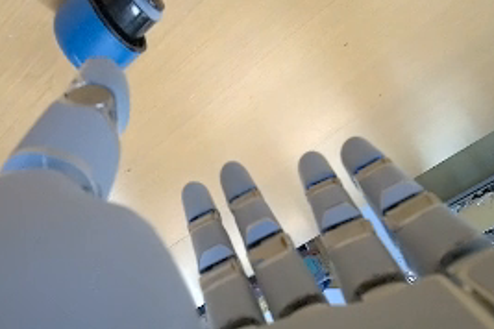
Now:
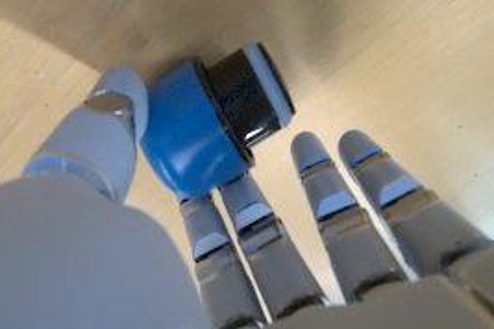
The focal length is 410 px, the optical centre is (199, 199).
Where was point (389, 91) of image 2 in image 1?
[267, 6]
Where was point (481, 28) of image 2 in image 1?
out of view
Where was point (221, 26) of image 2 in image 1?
out of view
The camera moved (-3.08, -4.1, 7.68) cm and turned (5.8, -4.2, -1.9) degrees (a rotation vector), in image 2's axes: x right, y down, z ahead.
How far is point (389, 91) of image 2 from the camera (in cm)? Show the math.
Match in image 1: (267, 6)
Lens distortion: small, but non-square pixels can throw off triangulation
Depth: about 23.2 cm
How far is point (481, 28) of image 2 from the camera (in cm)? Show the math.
Match in image 1: out of view, so can't triangulate
Depth: about 21.5 cm
